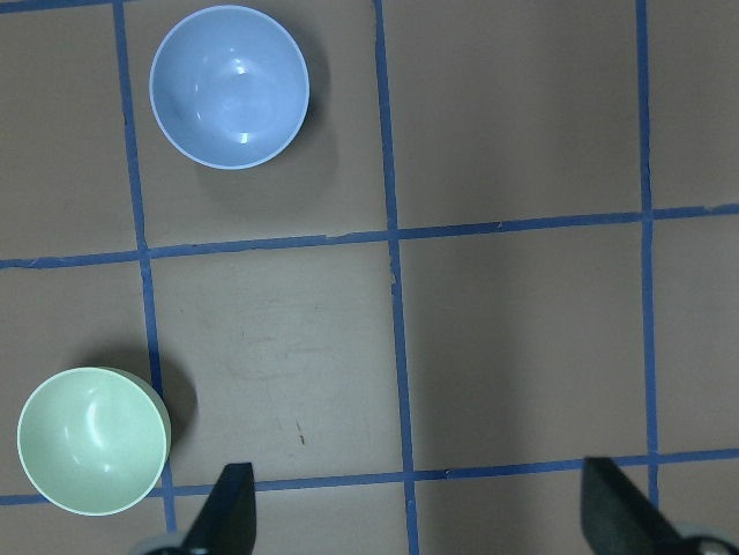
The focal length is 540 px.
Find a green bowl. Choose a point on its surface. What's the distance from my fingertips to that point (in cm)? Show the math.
Where the fingertips would meet: pixel (414, 471), depth: about 16.0 cm
Green bowl: pixel (94, 424), depth: about 52.5 cm
Forward = object depth - fingertip depth = 52.5 - 16.0 = 36.5 cm
Right of the fingertips: about -28.6 cm
Down from the fingertips: about 8.5 cm
Distance = sqrt(forward^2 + right^2 + down^2) = sqrt(36.5^2 + (-28.6)^2 + 8.5^2) = 47.1 cm
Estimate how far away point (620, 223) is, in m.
0.508
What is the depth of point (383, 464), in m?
0.531
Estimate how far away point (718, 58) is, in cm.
49.4
